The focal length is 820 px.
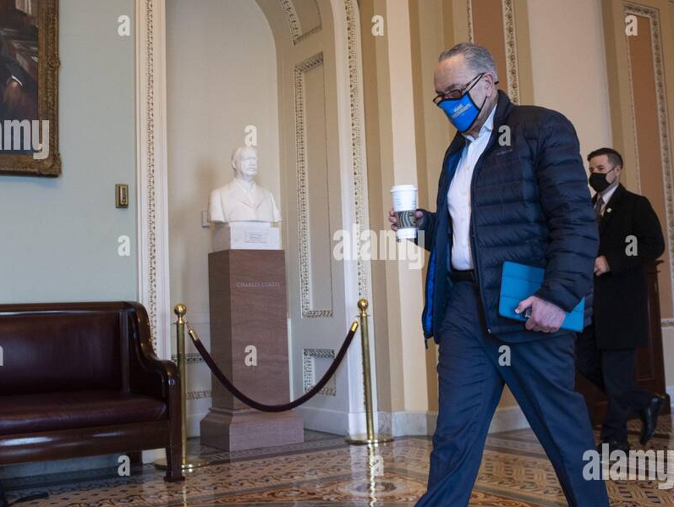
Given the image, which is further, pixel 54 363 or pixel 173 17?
pixel 173 17

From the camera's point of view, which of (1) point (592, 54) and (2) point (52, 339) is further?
(1) point (592, 54)

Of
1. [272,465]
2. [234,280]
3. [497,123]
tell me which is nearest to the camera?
[497,123]

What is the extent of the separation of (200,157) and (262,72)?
3.34 feet

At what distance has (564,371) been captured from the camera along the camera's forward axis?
2.47 metres

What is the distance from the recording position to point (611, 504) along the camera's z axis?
11.8 ft

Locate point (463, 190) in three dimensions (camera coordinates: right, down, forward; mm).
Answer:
(405, -203, 2614)

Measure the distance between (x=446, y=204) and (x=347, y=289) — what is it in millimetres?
3890

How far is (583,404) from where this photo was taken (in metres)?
2.54

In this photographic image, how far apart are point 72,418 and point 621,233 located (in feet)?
10.2

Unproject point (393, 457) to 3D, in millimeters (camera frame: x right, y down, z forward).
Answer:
(364, 1307, 5179)

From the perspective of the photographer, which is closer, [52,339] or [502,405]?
[52,339]

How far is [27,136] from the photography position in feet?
17.6

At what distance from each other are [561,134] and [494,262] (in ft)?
1.46

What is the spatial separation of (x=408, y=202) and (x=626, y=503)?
1946mm

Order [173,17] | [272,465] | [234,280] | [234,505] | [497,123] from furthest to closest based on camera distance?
[173,17] → [234,280] → [272,465] → [234,505] → [497,123]

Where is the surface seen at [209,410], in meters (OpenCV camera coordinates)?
(-1.00, 1.24, 6.44)

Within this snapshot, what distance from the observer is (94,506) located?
4060 millimetres

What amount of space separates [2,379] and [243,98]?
3.47 metres

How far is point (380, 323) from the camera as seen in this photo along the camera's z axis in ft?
20.9

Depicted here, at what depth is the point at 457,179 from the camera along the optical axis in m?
2.65

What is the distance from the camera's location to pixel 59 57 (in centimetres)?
556

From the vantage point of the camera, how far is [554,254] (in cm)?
239
